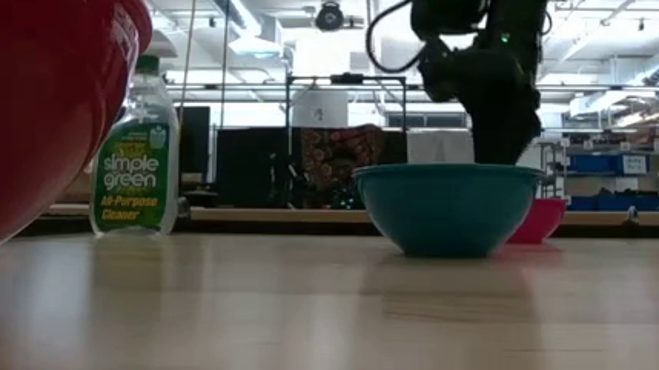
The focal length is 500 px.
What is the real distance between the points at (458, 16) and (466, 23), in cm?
1.7
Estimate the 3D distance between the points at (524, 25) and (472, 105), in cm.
9.6
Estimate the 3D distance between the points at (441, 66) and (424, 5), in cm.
7.8
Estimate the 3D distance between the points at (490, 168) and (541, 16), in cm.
16.1
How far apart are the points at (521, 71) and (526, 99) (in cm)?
10.1
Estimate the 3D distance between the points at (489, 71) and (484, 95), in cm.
3.8
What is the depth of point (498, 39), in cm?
47.0
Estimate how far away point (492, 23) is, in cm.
48.0
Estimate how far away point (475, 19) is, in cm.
50.7
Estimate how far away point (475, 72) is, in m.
0.40
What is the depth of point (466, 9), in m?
0.49
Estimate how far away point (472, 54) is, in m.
0.40
